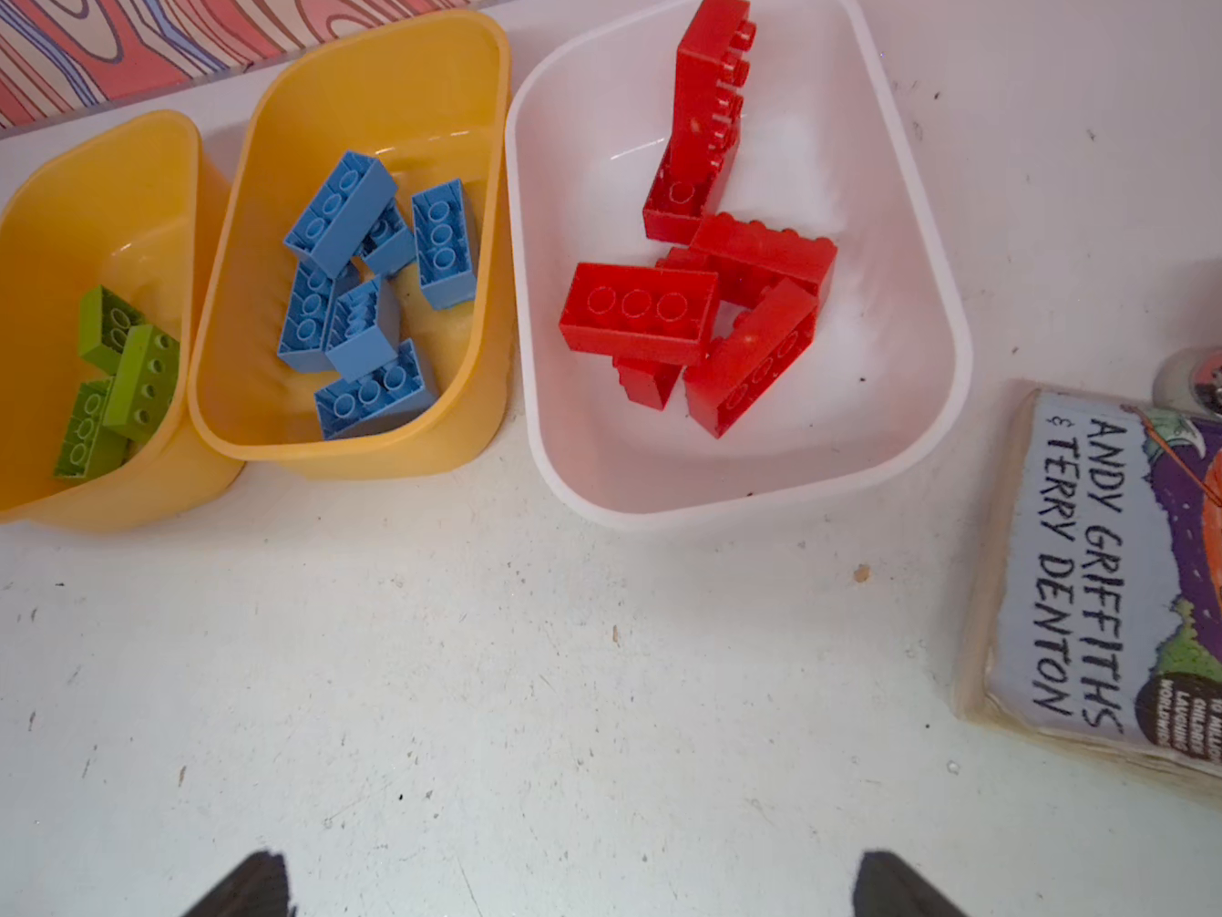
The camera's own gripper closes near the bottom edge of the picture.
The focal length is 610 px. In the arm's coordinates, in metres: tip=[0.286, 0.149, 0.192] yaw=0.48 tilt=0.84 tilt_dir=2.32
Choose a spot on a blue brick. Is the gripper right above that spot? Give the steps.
Blue brick: pixel (443, 222)
Spot straight below the gripper: (682, 805)
Error right in the picture ≈ -0.113 m
Error up in the picture ≈ 0.290 m
Picture right, in the arm's axes = (cos(yaw), sin(yaw)) = (cos(0.48), sin(0.48)) = (0.887, 0.462)
Picture up, in the arm's axes = (-sin(yaw), cos(yaw)) = (-0.462, 0.887)
Move = error right * picture right + error up * picture up = -0.113 * (0.887, 0.462) + 0.290 * (-0.462, 0.887) = (-0.234, 0.205) m
Target = tip + move = (0.286, 0.149) + (-0.234, 0.205) = (0.052, 0.354) m
Length of the move = sqrt((-0.234)^2 + 0.205^2) = 0.311 m
Lined up (within 0.02 m)? 0.311 >= 0.02, so no
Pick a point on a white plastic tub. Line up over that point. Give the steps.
White plastic tub: pixel (862, 408)
Spot straight below the gripper: (682, 805)
Error right in the picture ≈ 0.092 m
Error up in the picture ≈ 0.158 m
Picture right, in the arm's axes = (cos(yaw), sin(yaw)) = (cos(0.48), sin(0.48)) = (0.887, 0.462)
Picture up, in the arm's axes = (-sin(yaw), cos(yaw)) = (-0.462, 0.887)
Move = error right * picture right + error up * picture up = 0.092 * (0.887, 0.462) + 0.158 * (-0.462, 0.887) = (0.009, 0.183) m
Target = tip + move = (0.286, 0.149) + (0.009, 0.183) = (0.295, 0.332) m
Length of the move = sqrt(0.009^2 + 0.183^2) = 0.183 m
Lined up already (within 0.02 m)? 0.183 >= 0.02, so no
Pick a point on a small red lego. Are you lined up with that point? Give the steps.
Small red lego: pixel (637, 314)
Spot straight below the gripper: (682, 805)
Error right in the picture ≈ -0.001 m
Error up in the picture ≈ 0.185 m
Picture right, in the arm's axes = (cos(yaw), sin(yaw)) = (cos(0.48), sin(0.48)) = (0.887, 0.462)
Picture up, in the arm's axes = (-sin(yaw), cos(yaw)) = (-0.462, 0.887)
Move = error right * picture right + error up * picture up = -0.001 * (0.887, 0.462) + 0.185 * (-0.462, 0.887) = (-0.086, 0.164) m
Target = tip + move = (0.286, 0.149) + (-0.086, 0.164) = (0.200, 0.313) m
Length of the move = sqrt((-0.086)^2 + 0.164^2) = 0.185 m
Lined up (within 0.02 m)? 0.185 >= 0.02, so no
